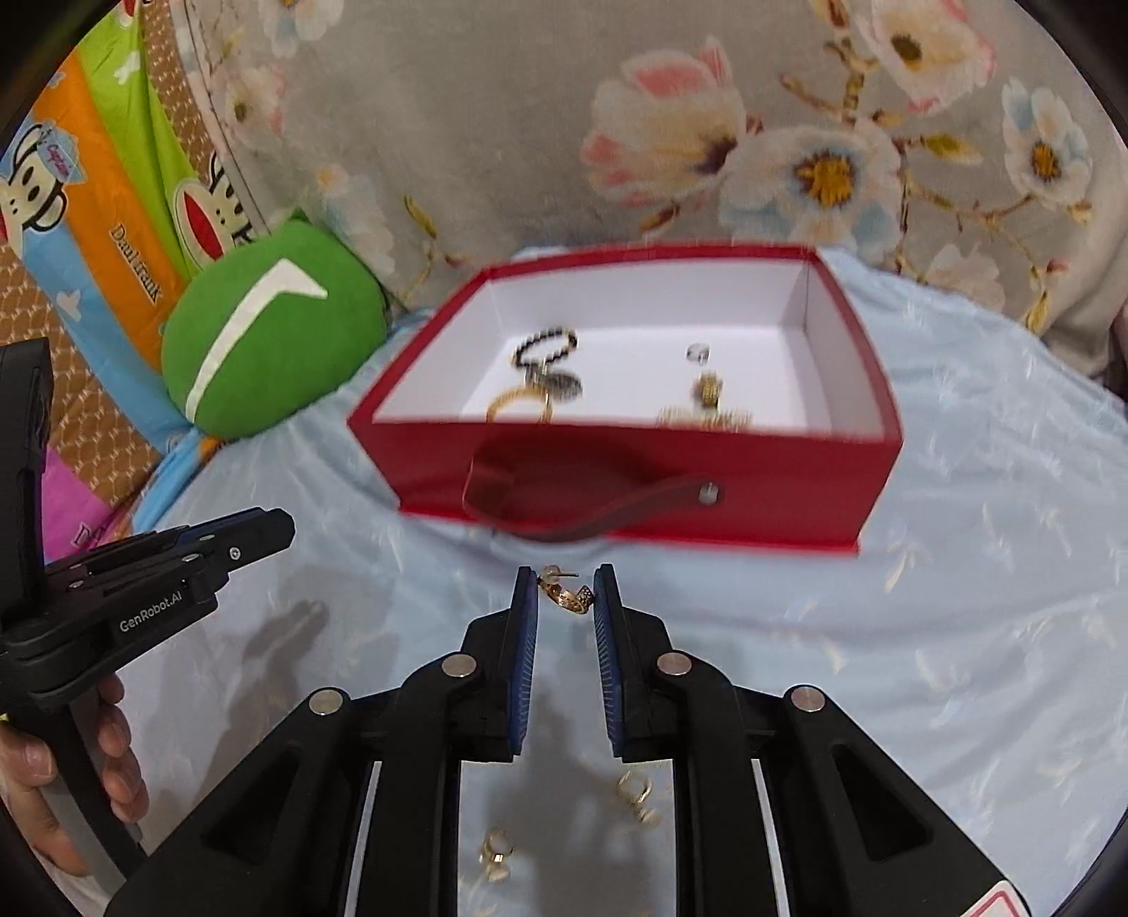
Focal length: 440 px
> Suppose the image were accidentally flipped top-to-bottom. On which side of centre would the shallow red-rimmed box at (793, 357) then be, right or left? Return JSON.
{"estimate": "right"}
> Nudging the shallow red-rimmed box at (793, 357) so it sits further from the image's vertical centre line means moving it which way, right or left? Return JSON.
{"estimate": "right"}
